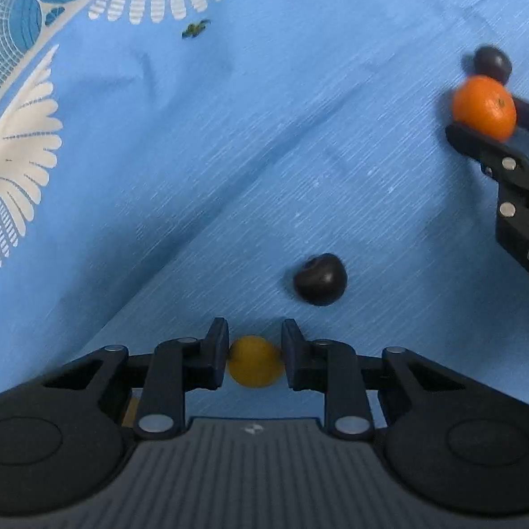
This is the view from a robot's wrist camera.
Input: If you removed whichever of the orange mandarin seen at <485, 107> or the dark plum is further right in the image, which would remain?
Options: the dark plum | the orange mandarin
Output: the dark plum
Input: Which direction, right or left, would the dark plum need to go to end up on the other side of the orange mandarin seen at <485, 107> as seen by the camera?
Options: right | left
Output: right
Input: Does a band rising from the image's bottom edge touch the small yellow fruit seen at <255, 362> before it touches the orange mandarin seen at <485, 107>?
Options: no | yes
Output: yes
Input: Would a line sliding down from the top of the photo reach the small yellow fruit seen at <255, 362> before the dark plum?
Options: yes | no
Output: no
